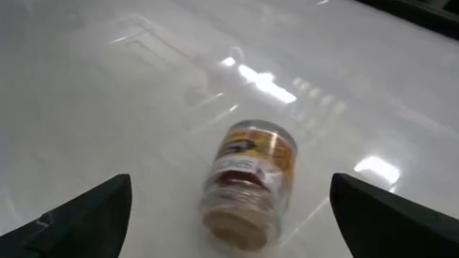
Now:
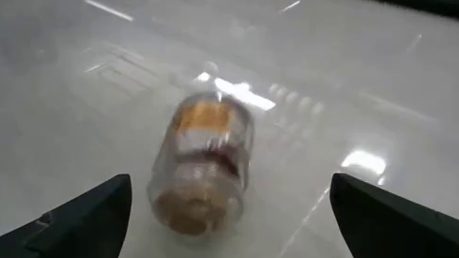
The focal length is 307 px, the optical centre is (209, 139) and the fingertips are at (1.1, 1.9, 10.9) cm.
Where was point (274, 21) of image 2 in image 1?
[301, 17]
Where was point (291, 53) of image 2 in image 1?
[318, 50]
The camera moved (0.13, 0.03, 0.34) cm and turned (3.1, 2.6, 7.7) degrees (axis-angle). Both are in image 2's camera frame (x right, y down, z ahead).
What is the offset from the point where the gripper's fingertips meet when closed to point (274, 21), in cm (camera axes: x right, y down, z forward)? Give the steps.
Match in image 1: (301, 17)
Lens distortion: small
With the camera's turn undone = (301, 17) rotated by (-3.1, -2.6, -7.7) degrees = (269, 27)
Disparity in y = 27 - 21 = 6 px, too small to triangulate
Estimated depth ≈ 32.5 cm
Right of the camera = (x - centre x) * depth / focal length = (274 - 209) * 32.5 / 307 = 6.9 cm
Down from the camera = (y - centre y) * depth / focal length = (21 - 139) * 32.5 / 307 = -12.5 cm
From the fingertips = (right, down, depth) - fingertips = (6.9, -12.5, 32.5) - (1.1, 1.9, 10.9) = (5.8, -14.4, 21.6) cm
Between the fingers? no
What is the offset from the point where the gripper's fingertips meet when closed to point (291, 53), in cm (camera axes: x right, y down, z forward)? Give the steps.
Match in image 1: (318, 50)
Lens distortion: small
With the camera's turn undone = (318, 50) rotated by (-3.1, -2.6, -7.7) degrees = (290, 56)
Disparity in y = 56 - 53 = 3 px, too small to triangulate
Estimated depth ≈ 27.1 cm
Right of the camera = (x - centre x) * depth / focal length = (291 - 209) * 27.1 / 307 = 7.2 cm
Down from the camera = (y - centre y) * depth / focal length = (53 - 139) * 27.1 / 307 = -7.6 cm
From the fingertips = (right, down, depth) - fingertips = (7.2, -7.6, 27.1) - (1.1, 1.9, 10.9) = (6.1, -9.5, 16.2) cm
Between the fingers? no
